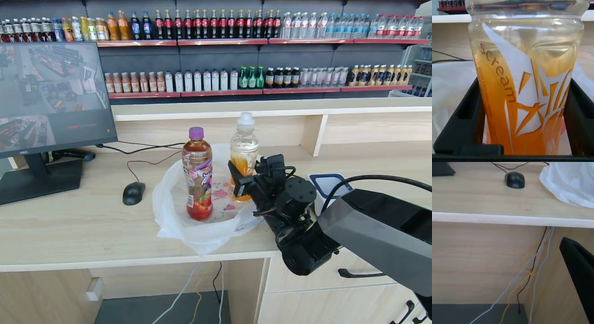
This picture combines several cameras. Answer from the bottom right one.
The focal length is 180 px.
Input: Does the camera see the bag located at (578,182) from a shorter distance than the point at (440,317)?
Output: yep
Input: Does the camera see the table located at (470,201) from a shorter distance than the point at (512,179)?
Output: yep
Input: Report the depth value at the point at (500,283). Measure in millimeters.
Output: approximately 1142 millimeters
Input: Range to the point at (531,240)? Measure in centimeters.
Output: approximately 96.0 centimeters
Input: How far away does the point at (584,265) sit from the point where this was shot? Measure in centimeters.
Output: approximately 11.3 centimeters
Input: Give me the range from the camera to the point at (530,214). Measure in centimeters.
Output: approximately 36.8 centimeters
